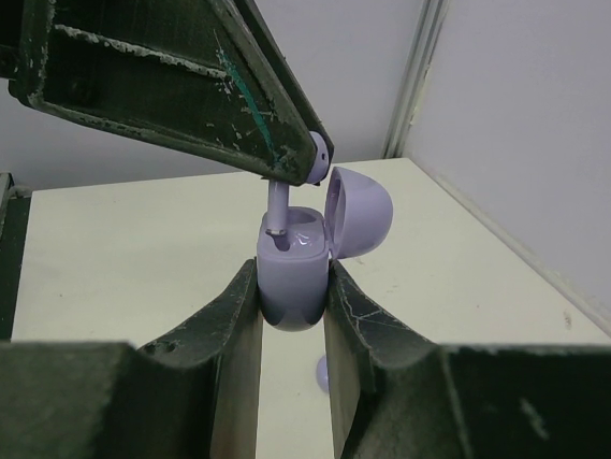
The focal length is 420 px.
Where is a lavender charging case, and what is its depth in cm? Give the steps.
Pixel: (294, 258)
Edge pixels: (261, 305), (365, 176)
Size in pixels = sqrt((365 - 261)**2 + (305 - 176)**2) = 166 px
Real size ~ 4.7 cm
Depth = focal length * real size / size in pixels = 420 * 4.7 / 166 = 11.9 cm
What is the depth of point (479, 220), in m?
0.732
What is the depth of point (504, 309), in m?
0.568
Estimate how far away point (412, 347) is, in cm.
7.4
